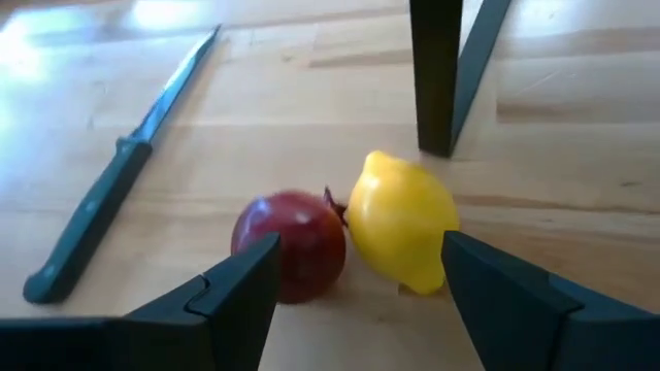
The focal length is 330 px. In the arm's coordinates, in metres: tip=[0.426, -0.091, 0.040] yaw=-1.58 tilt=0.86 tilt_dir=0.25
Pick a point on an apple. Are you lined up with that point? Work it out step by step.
Apple: pixel (291, 245)
Going straight down, the gripper lands at: (380, 257)
Error right in the image ≈ -0.031 m
Error up in the image ≈ 0.004 m
Image right, in the arm's axes = (cos(yaw), sin(yaw)) = (cos(-1.58), sin(-1.58)) = (-0.009, -1.000)
Image up, in the arm's axes = (-sin(yaw), cos(yaw)) = (1.000, -0.009)
Move = error right × image right + error up × image up = -0.031 × (-0.009, -1.000) + 0.004 × (1.000, -0.009) = (0.004, 0.031) m
New position = tip + move = (0.426, -0.091) + (0.004, 0.031) = (0.430, -0.060) m
Length of the move = √(0.004² + 0.031²) = 0.031 m
Lined up (within 0.02 m)? 0.031 ≥ 0.02, so no
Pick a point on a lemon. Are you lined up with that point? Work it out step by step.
Lemon: pixel (401, 223)
Going straight down, the gripper lands at: (380, 257)
Error right in the image ≈ 0.010 m
Error up in the image ≈ 0.011 m
Image right, in the arm's axes = (cos(yaw), sin(yaw)) = (cos(-1.58), sin(-1.58)) = (-0.009, -1.000)
Image up, in the arm's axes = (-sin(yaw), cos(yaw)) = (1.000, -0.009)
Move = error right × image right + error up × image up = 0.010 × (-0.009, -1.000) + 0.011 × (1.000, -0.009) = (0.011, -0.010) m
New position = tip + move = (0.426, -0.091) + (0.011, -0.010) = (0.437, -0.101) m
Length of the move = √(0.011² + (-0.010)²) = 0.015 m
Lined up (within 0.02 m)? 0.015 < 0.02, so yes
